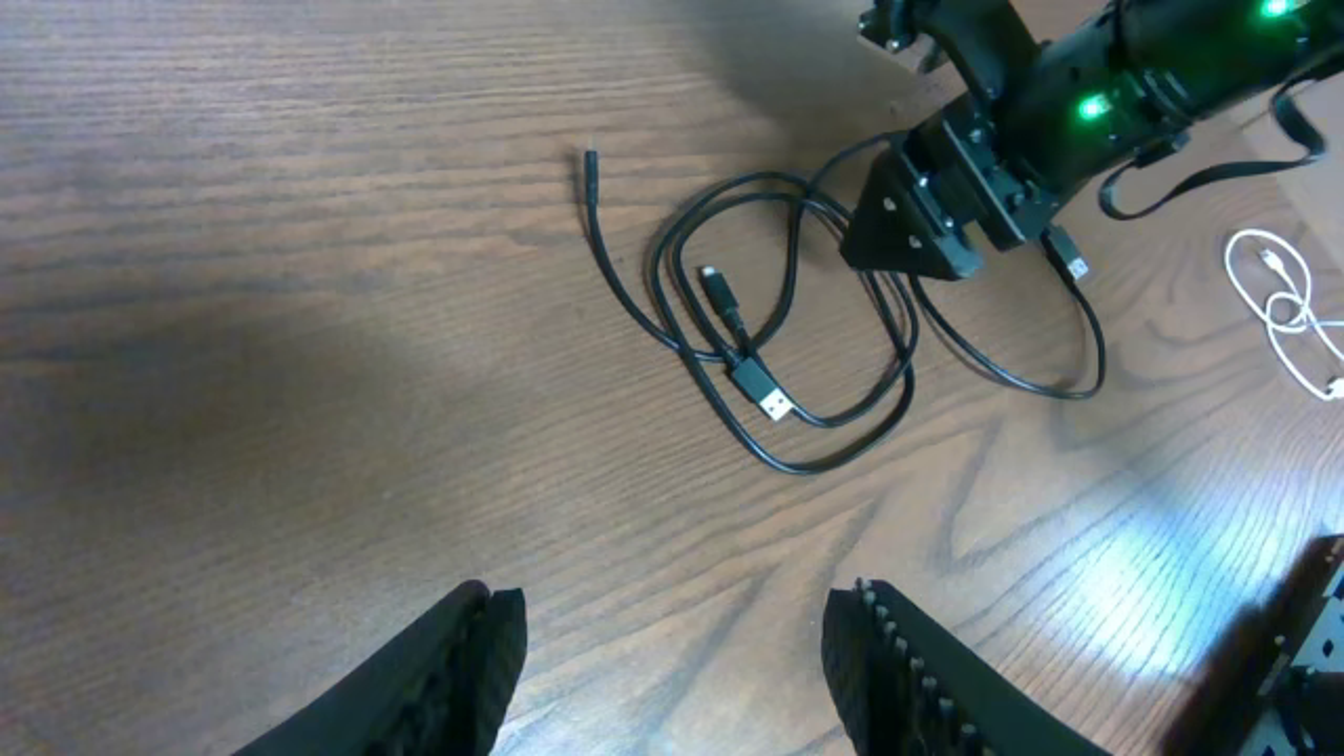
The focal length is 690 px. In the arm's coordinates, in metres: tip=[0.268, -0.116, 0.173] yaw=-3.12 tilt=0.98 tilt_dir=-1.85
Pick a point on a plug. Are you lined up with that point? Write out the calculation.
Plug: pixel (748, 376)
Going straight down, the gripper lands at: (468, 673)
Error right in the image ≈ 0.114 m
Error up in the image ≈ 0.139 m
Image right, in the arm's axes = (cos(yaw), sin(yaw)) = (cos(-3.12), sin(-3.12)) = (-1.000, -0.022)
Image up, in the arm's axes = (-sin(yaw), cos(yaw)) = (0.022, -1.000)
Move = error right × image right + error up × image up = 0.114 × (-1.000, -0.022) + 0.139 × (0.022, -1.000) = (-0.111, -0.142) m
Target = tip + move = (0.268, -0.116) + (-0.111, -0.142) = (0.157, -0.258) m
Length of the move = √((-0.111)² + (-0.142)²) = 0.180 m
Lined up (within 0.02 m)? 0.180 ≥ 0.02, so no
